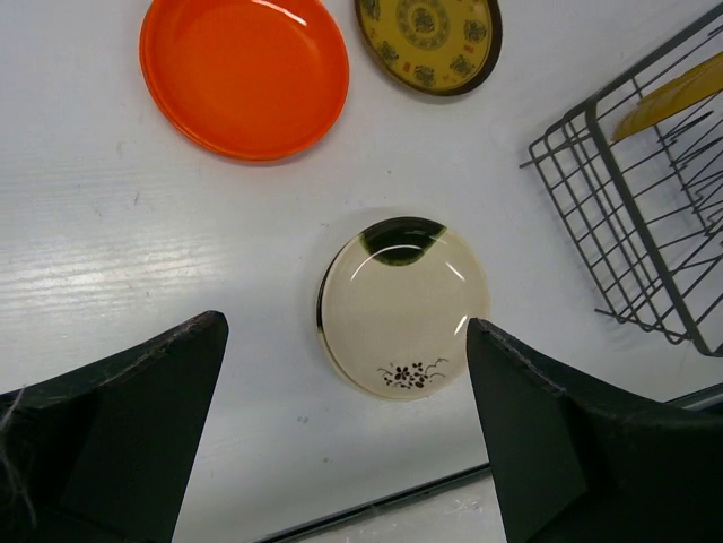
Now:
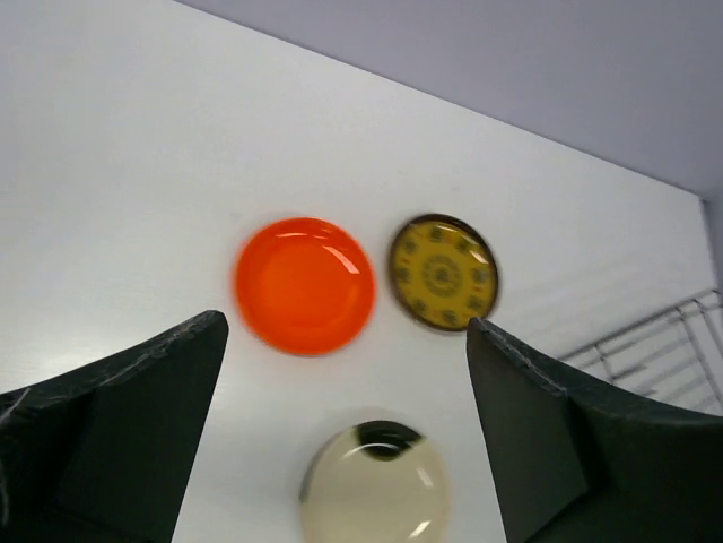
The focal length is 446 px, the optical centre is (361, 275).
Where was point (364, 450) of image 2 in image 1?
[379, 258]
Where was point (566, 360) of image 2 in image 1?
[594, 101]
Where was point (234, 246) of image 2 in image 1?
[126, 27]
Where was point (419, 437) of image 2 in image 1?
[440, 227]
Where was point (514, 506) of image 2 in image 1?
on the gripper
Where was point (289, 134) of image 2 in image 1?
out of view
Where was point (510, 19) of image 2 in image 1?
out of view
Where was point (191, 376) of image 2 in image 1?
on the gripper
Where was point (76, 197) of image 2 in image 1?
out of view
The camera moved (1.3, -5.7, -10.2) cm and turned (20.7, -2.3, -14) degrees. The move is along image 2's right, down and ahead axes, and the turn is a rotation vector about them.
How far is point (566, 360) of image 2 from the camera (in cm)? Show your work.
In image 1: (594, 101)
Lens distortion: small
Corrected for the turn = (594, 101) rotated by (-20.7, 2.3, 14) degrees = (620, 328)
Disparity in x = 620 − 566 = 54 px
Pixels from centre = 620 − 361 = 259 px
Depth = (focal length × move right − pixels from centre × move ahead) ÷ disparity = (446 × 1.3 − 259 × (-10.2)) ÷ 54 = (579.8 − (-2641.8)) ÷ 54 = 3221.6 ÷ 54 = 59.7 cm
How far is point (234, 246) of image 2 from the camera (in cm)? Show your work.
In image 1: (126, 27)
Lens distortion: small
Corrected for the turn = (126, 27) rotated by (-20.7, 2.3, 14) degrees = (216, 172)
Disparity in y = 172 − 246 = -74 px
Pixels from centre = 172 − 275 = -103 px
Depth = (focal length × move down − pixels from centre × move ahead) ÷ disparity = (446 × (-5.7) − (-103) × (-10.2)) ÷ (-74) = (-2542.2 − 1050.6) ÷ (-74) = -3592.8 ÷ (-74) = 48.6 cm
